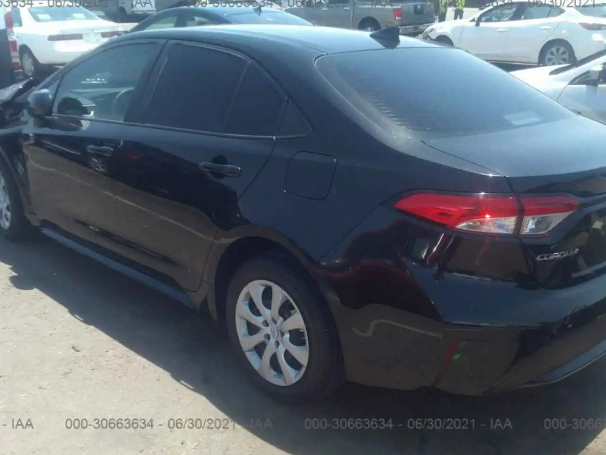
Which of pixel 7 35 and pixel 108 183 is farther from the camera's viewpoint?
pixel 7 35

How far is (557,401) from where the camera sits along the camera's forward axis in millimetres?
3518

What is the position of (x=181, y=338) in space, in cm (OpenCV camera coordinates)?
(-72, 65, 417)

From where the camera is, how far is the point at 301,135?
3232mm

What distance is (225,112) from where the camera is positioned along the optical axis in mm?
3624

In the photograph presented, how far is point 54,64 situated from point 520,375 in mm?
13990

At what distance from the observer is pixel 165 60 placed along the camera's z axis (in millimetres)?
4068

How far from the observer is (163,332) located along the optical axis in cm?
425

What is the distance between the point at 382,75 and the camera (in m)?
3.47

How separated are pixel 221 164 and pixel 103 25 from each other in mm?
12780

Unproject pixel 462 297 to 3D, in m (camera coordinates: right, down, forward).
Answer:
(0.61, 0.27, 2.73)

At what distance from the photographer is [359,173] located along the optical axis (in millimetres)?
2965

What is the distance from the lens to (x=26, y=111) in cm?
517

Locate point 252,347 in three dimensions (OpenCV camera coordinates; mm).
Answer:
(-248, 591, 3496)

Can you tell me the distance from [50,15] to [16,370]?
13.3 meters

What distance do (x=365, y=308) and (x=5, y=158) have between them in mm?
3516

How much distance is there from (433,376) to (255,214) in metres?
1.08

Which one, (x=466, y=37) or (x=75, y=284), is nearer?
(x=75, y=284)

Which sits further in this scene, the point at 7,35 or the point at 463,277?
the point at 7,35

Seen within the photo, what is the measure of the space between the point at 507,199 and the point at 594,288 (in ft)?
2.00

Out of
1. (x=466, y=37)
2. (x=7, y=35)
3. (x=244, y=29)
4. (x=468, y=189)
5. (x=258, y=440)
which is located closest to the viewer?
(x=468, y=189)

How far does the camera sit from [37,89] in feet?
16.7

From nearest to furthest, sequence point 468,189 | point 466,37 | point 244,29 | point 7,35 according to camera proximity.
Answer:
point 468,189, point 244,29, point 7,35, point 466,37
